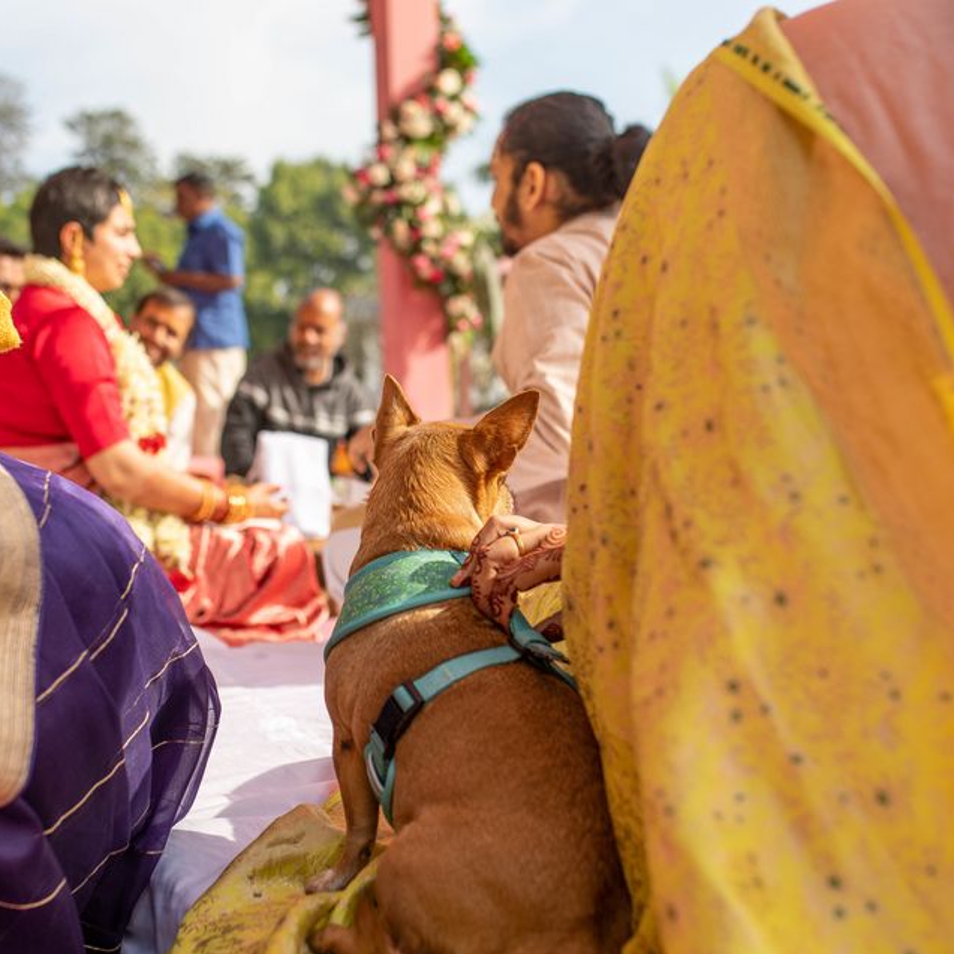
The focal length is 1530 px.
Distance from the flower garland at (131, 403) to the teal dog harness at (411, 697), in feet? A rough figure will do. roughly 5 ft
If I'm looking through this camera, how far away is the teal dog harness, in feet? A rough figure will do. roughly 5 ft
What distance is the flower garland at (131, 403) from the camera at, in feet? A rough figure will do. roughly 9 ft
